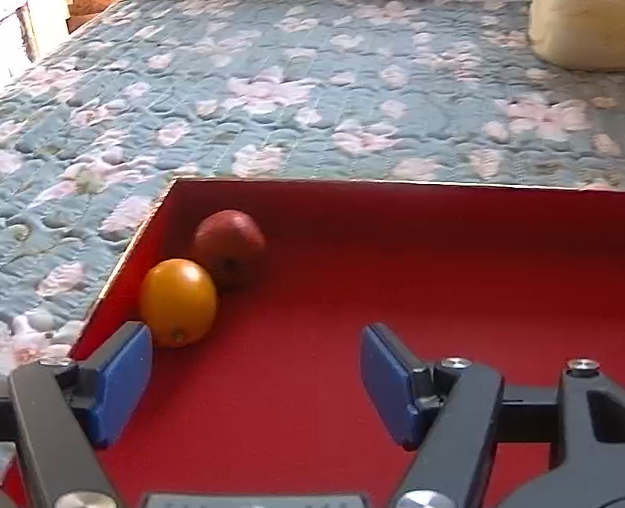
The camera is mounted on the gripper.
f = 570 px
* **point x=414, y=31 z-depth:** 19.6 inches
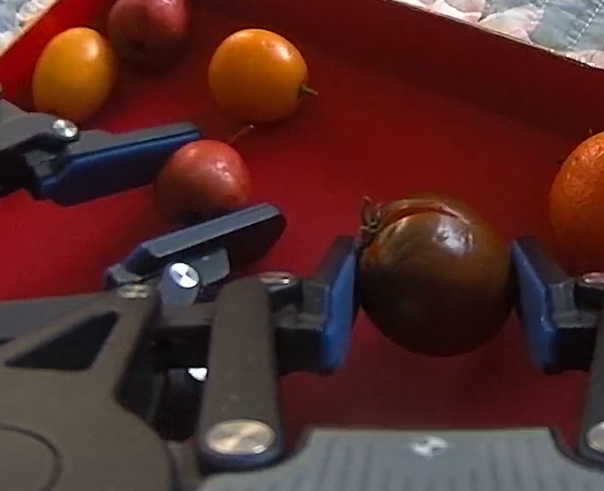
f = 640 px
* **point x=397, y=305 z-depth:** 5.2 inches
